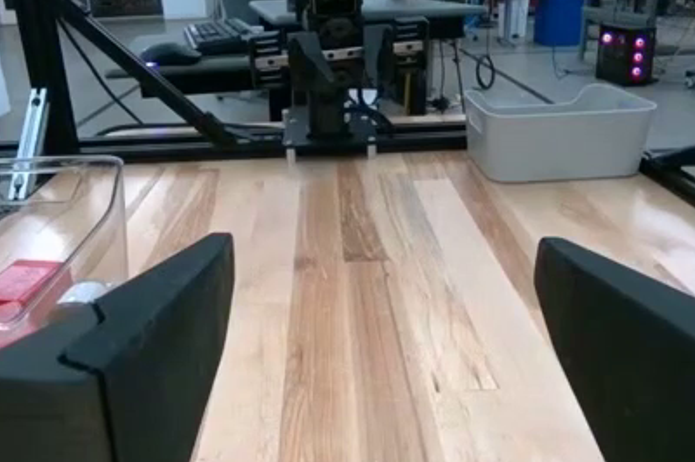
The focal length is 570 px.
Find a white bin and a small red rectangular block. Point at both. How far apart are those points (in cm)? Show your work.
White bin: pixel (579, 139), depth ≈ 62.8 cm
Small red rectangular block: pixel (18, 282), depth ≈ 41.0 cm
Offset across the image ≈ 51.8 cm
Depth offset = 62.8 - 41.0 = 21.8 cm
Distance = √(offset across the image² + depth offset²) = √(51.8² + 21.8²) = 56.2 cm
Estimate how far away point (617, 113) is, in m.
0.620
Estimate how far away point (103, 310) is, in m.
0.073
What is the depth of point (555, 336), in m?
0.099
